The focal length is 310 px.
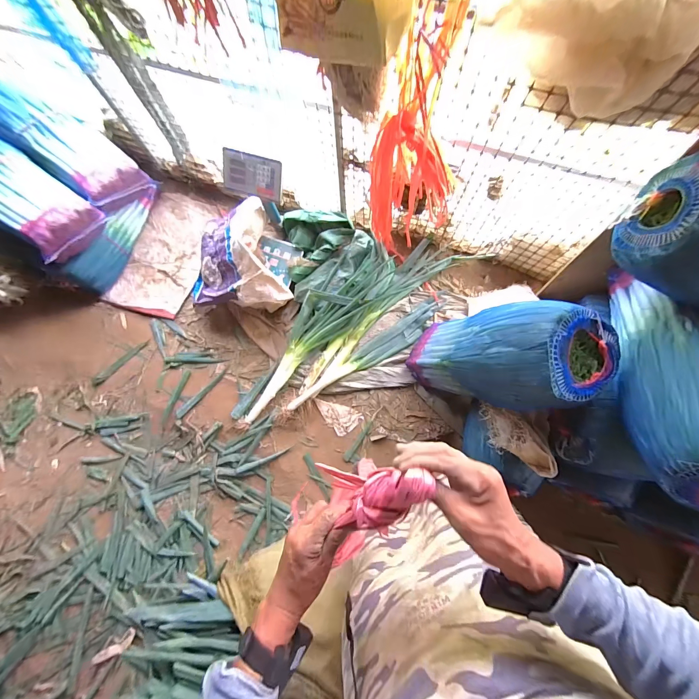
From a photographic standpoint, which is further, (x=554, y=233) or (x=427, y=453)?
(x=554, y=233)

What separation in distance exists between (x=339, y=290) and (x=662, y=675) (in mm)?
1177

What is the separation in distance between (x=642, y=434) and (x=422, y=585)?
56.7 cm

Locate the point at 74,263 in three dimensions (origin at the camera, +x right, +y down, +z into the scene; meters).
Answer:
(-1.107, -0.346, 1.231)

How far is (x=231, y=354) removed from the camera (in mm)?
1345

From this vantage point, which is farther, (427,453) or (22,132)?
(22,132)

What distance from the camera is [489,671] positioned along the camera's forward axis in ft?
1.040

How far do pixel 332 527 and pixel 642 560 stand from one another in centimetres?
128.2

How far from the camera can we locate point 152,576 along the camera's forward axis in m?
1.160

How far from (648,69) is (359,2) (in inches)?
20.23

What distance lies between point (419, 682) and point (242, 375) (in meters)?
1.157

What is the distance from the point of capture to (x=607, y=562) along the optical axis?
1.084 meters

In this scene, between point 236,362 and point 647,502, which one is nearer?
point 647,502

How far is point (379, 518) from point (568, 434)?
78.6 cm

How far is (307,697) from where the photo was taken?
602 mm

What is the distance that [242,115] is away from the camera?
99.5cm

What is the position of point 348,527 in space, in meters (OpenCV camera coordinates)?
(-0.001, 0.226, 0.389)

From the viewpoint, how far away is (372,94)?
74.7 centimetres

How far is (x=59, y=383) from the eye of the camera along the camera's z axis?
1339mm

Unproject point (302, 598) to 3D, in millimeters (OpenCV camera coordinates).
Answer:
(-58, 309, 380)

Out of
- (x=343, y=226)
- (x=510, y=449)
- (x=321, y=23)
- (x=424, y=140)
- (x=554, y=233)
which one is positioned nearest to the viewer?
(x=321, y=23)

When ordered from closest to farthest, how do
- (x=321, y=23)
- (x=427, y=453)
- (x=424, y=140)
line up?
(x=427, y=453) < (x=321, y=23) < (x=424, y=140)

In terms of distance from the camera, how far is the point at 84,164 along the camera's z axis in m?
1.192
